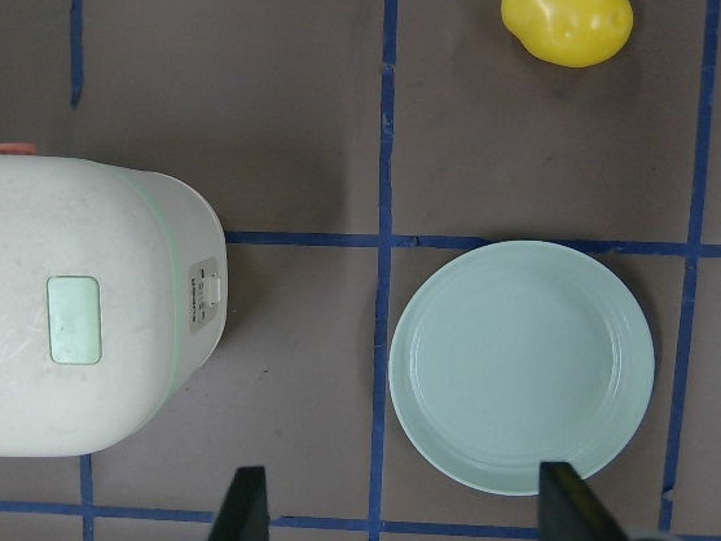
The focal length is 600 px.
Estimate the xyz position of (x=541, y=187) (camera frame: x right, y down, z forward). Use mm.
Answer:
(141, -65, 466)

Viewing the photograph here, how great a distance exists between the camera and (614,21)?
0.408 metres

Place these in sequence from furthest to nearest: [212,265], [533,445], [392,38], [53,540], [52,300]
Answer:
[53,540] > [533,445] > [392,38] > [212,265] > [52,300]

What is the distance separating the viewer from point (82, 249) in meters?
0.303

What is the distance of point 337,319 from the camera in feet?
1.599

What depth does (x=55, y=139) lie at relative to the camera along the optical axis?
0.478 m

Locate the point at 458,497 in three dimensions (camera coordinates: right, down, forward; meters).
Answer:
(0.082, 0.191, 0.502)

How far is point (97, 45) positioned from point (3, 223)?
0.227m

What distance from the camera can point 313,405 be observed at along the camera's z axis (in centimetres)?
49.8

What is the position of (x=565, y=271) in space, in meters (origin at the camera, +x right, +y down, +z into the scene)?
(0.157, 0.000, 0.459)

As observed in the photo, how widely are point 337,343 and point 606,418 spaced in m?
0.223

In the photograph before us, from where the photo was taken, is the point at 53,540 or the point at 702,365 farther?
the point at 53,540

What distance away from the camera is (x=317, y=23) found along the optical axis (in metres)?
0.457

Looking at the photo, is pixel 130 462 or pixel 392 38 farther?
pixel 130 462

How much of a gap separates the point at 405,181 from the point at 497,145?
0.076 metres

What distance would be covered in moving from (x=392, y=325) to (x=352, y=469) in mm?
128

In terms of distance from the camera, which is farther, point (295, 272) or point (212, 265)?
point (295, 272)

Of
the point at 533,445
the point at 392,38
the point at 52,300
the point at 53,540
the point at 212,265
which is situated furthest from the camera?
the point at 53,540

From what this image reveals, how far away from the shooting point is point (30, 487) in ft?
1.704

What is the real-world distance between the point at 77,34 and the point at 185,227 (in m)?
0.218

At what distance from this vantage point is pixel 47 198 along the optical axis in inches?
11.86

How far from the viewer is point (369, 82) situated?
46.1 cm

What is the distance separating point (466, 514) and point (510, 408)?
4.00 inches
